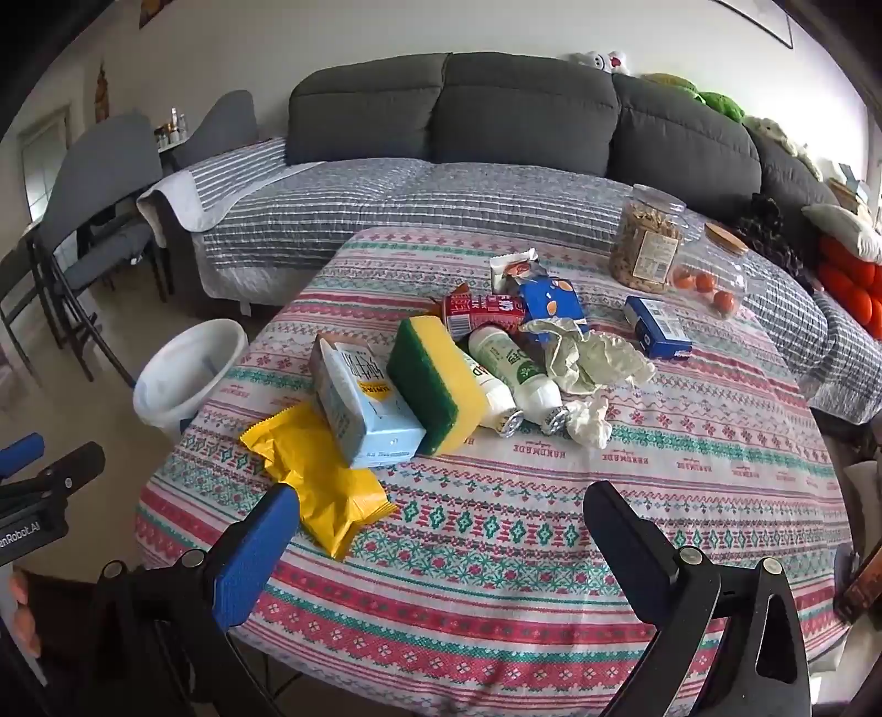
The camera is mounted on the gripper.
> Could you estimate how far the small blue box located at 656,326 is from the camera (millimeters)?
It's about 322 mm away.
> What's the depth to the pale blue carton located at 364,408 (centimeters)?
About 21.4 cm.
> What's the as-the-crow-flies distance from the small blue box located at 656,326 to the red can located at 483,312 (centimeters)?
approx 20.6 cm
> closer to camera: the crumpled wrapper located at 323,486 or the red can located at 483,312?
I'd say the crumpled wrapper.
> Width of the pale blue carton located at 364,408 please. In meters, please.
0.053 m, roughly.
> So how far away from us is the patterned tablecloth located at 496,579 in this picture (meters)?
0.178 m from the camera.
